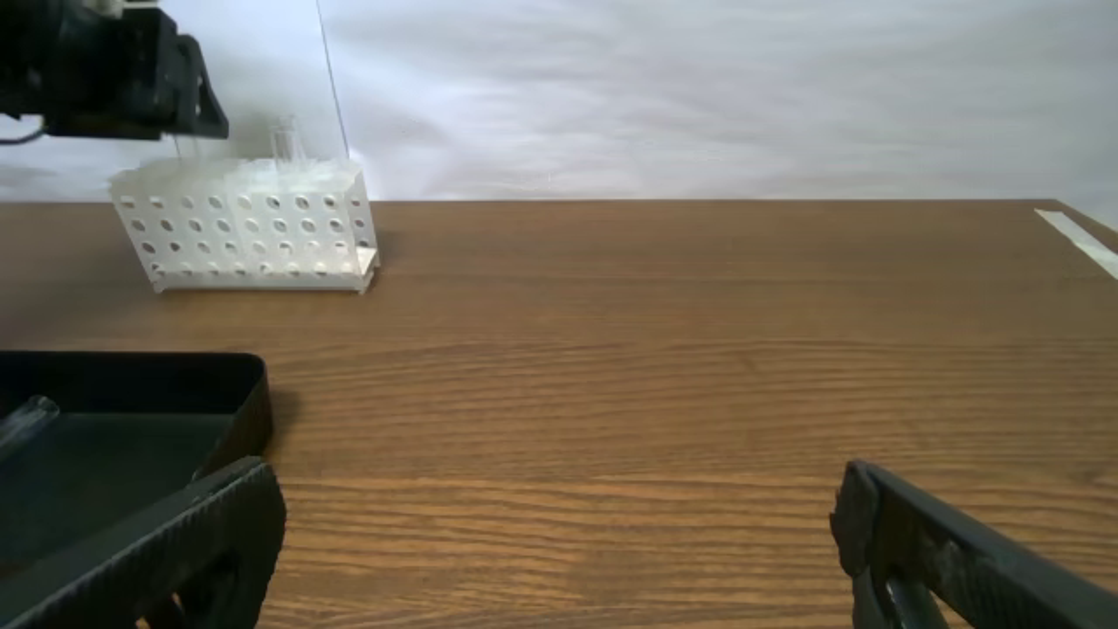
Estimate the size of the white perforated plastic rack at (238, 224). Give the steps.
True size: about 18.4 cm
Edges: (119, 213), (369, 213)
Size in pixels = 369 - 119 = 250 px
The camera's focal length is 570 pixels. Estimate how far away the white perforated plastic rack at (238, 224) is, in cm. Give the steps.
Depth = focal length * true size / size in pixels = 570 * 18.4 / 250 = 42.0 cm
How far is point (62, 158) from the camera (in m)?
0.587
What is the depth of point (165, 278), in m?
0.456
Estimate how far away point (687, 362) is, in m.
0.394
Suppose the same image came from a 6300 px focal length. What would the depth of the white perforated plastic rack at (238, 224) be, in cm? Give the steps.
Depth = focal length * true size / size in pixels = 6300 * 18.4 / 250 = 463.7 cm
